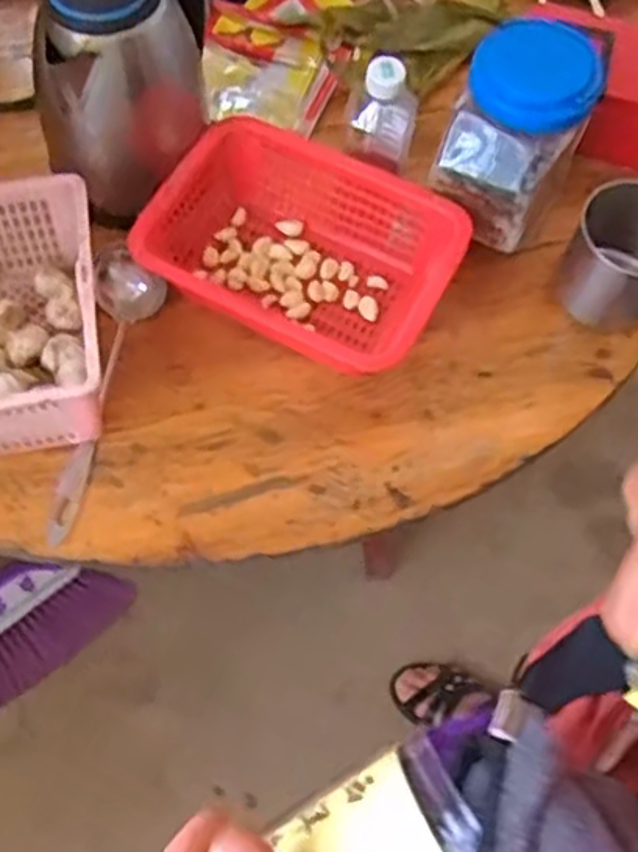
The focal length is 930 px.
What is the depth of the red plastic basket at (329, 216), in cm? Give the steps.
Endpoints: (160, 186), (429, 322)
Actual size: about 26.8 cm
Size in the image = sqrt((429 - 160)^2 + (322 - 186)^2) = 301 px
Depth = focal length * actual size / size in the image = 930 * 26.8 / 301 = 82.8 cm
